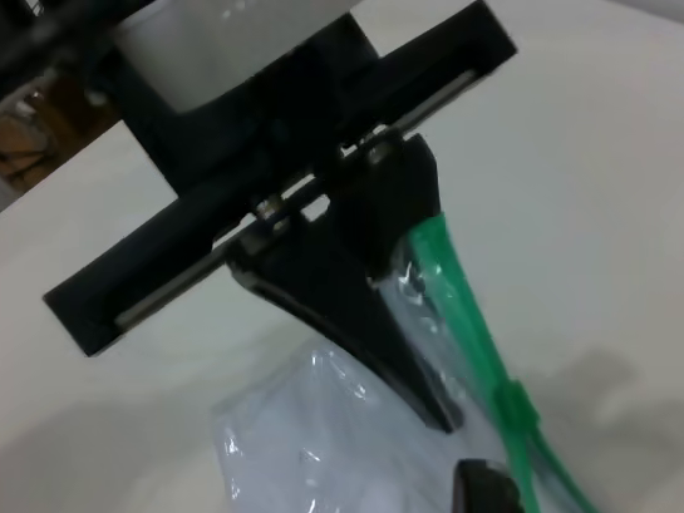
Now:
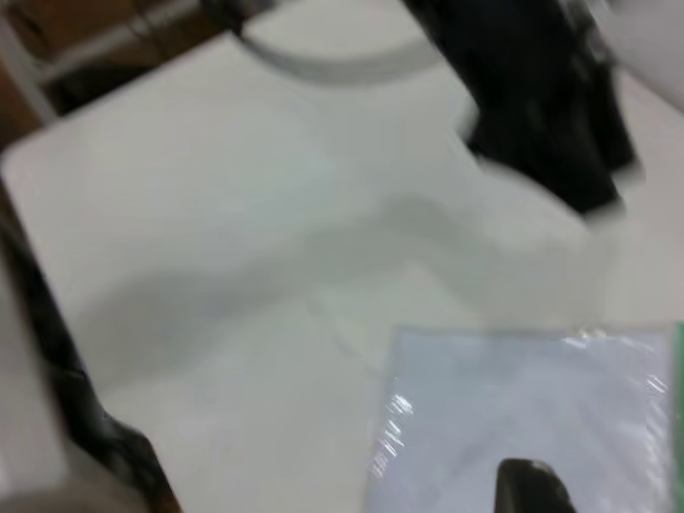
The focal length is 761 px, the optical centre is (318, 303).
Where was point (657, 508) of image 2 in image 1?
out of view
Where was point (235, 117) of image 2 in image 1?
[145, 192]
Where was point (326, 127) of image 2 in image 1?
hidden
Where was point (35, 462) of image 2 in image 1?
out of view
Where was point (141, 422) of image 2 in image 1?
out of view
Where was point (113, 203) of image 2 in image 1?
[2, 323]
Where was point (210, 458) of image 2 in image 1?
out of view
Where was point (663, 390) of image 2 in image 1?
out of view
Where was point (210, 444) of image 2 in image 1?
out of view
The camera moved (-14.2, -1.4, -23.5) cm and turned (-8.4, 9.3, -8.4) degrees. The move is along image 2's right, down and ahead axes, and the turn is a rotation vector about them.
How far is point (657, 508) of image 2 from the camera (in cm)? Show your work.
In image 1: out of view, so can't triangulate
Depth by eye ≈ 54.7 cm
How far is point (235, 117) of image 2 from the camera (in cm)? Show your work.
In image 1: (145, 192)
Lens distortion: small
With the camera's turn undone = (145, 192) rotated by (8.4, -9.3, 8.4) degrees = (29, 30)
Parallax in x = 29 − 235 = -206 px
Pixels from centre = 29 − 318 = -289 px
Depth = (focal length × move right − pixels from centre × move ahead) ÷ parallax = (761 × (-14.2) − (-289) × (-23.5)) ÷ (-206) = (-10806.2 − 6791.5) ÷ (-206) = -17597.7 ÷ (-206) = 85.4 cm
